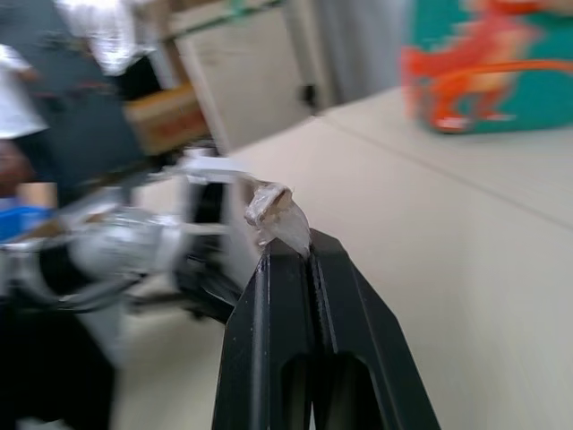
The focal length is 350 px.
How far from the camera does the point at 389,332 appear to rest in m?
0.06

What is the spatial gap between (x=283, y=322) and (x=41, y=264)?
1.082 ft

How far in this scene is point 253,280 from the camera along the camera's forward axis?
0.07 m

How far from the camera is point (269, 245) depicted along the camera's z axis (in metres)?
0.08

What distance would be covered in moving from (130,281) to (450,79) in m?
0.45

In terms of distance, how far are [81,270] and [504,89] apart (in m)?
0.51

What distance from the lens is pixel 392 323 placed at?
66 millimetres

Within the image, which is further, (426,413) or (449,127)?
(449,127)

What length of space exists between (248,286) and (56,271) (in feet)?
1.02

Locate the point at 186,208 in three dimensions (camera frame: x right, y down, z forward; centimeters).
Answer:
(-6.8, -0.4, 25.5)

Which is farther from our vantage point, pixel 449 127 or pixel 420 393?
pixel 449 127

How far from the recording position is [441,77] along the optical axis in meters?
0.46

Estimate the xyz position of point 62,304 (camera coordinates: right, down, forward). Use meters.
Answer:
(-0.198, 0.081, 0.316)

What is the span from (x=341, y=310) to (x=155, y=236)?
24.9cm

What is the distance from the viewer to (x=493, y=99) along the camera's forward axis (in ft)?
1.45

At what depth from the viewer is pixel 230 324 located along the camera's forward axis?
6.5 cm

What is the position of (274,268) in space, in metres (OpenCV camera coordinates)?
(-0.001, 0.011, 0.072)

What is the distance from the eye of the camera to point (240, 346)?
0.196 ft

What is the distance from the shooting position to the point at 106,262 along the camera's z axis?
30.5 cm
